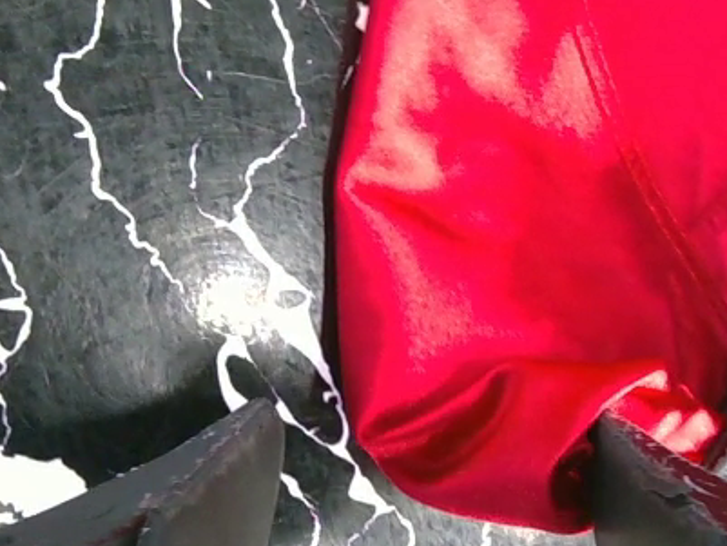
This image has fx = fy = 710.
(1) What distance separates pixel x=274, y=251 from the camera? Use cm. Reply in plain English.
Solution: Looking through the camera, pixel x=274, y=251 is about 15.7 centimetres away.
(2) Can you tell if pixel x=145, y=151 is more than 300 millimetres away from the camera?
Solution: No
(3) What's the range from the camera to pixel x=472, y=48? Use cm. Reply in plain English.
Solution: The estimated depth of pixel x=472, y=48 from the camera is 17.3 centimetres.
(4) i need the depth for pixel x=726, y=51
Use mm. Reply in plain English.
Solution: The camera is separated from pixel x=726, y=51 by 209 millimetres.
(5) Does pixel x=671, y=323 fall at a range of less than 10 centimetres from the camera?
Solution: No
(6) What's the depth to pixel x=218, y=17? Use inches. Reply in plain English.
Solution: In this image, the depth of pixel x=218, y=17 is roughly 6.1 inches.
